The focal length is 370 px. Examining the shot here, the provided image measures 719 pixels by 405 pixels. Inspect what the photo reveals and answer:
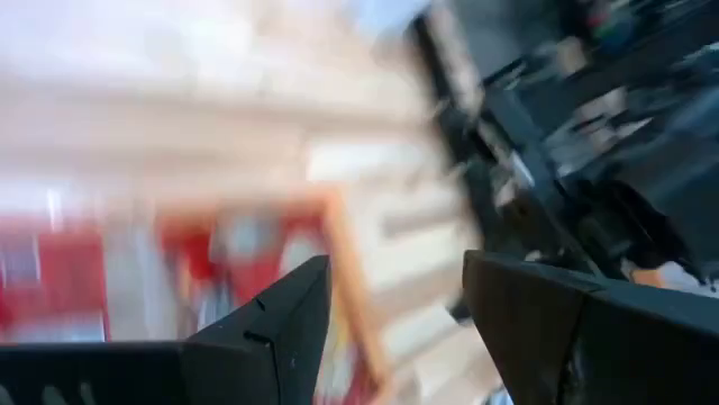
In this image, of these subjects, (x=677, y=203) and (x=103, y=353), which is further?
(x=677, y=203)

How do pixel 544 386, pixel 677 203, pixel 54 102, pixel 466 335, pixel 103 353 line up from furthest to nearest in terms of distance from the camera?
pixel 466 335 > pixel 54 102 > pixel 677 203 > pixel 544 386 > pixel 103 353

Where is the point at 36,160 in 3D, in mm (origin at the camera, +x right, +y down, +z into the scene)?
(-194, -27, 214)

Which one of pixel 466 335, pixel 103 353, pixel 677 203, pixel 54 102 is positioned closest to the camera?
pixel 103 353

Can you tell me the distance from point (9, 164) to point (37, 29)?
3.62 inches

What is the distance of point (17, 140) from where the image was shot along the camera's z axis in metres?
0.210

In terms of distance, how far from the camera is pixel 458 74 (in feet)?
1.770

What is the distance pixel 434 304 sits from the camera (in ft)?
1.468

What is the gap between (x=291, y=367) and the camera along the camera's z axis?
0.237 feet

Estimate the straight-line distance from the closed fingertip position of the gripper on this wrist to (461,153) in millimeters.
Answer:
458

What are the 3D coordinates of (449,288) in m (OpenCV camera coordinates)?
(0.115, 0.108, 0.481)

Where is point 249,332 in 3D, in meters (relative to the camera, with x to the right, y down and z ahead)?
(-0.020, 0.022, 0.063)

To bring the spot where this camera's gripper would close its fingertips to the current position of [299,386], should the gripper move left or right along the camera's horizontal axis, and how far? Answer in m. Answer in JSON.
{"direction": "left", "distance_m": 0.023}

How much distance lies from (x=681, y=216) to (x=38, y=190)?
332mm

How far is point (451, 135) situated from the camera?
531 mm

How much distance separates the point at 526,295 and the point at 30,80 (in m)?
0.295

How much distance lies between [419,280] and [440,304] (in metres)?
0.050

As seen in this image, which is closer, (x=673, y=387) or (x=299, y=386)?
(x=673, y=387)

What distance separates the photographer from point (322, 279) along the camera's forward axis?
0.310 feet

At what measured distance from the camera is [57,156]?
8.74 inches

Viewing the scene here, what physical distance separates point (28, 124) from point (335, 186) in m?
0.235

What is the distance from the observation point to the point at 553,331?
61 millimetres

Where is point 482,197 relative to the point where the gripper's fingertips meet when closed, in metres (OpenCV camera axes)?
(0.169, -0.033, 0.434)

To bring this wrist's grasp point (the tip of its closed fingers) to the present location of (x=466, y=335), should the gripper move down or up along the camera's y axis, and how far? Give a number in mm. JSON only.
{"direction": "down", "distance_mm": 153}

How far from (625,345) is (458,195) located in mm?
510

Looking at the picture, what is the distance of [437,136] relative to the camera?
1.721ft

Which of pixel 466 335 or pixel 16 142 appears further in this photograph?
pixel 466 335
